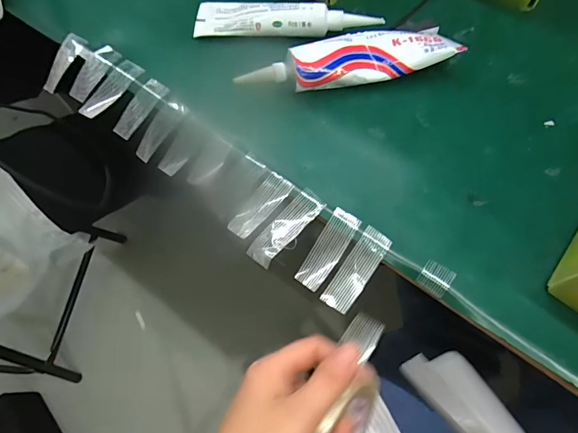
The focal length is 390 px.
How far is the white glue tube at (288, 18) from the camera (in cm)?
32.6
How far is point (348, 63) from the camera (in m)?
0.289
